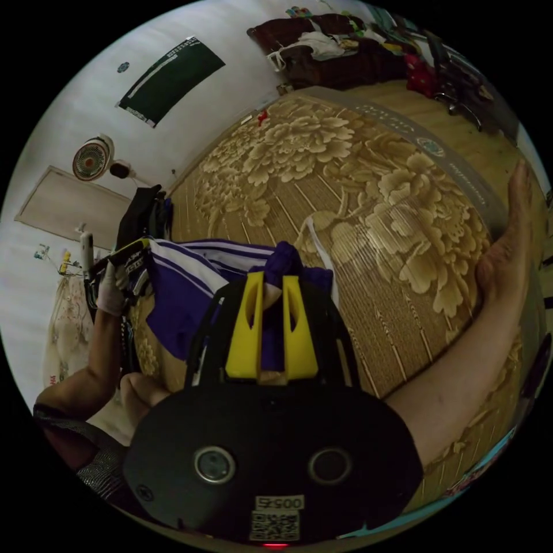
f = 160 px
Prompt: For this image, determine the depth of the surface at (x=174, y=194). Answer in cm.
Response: approx. 63.6 centimeters

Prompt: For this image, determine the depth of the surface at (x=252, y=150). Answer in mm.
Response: approx. 414 millimeters

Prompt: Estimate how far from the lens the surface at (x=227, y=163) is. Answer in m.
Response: approx. 0.461 meters

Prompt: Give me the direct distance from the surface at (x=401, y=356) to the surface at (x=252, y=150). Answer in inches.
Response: approx. 25.2 inches

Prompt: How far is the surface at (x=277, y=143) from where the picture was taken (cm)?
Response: approx. 36.7 centimeters

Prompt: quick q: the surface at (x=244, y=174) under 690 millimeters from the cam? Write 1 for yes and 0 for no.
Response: 1

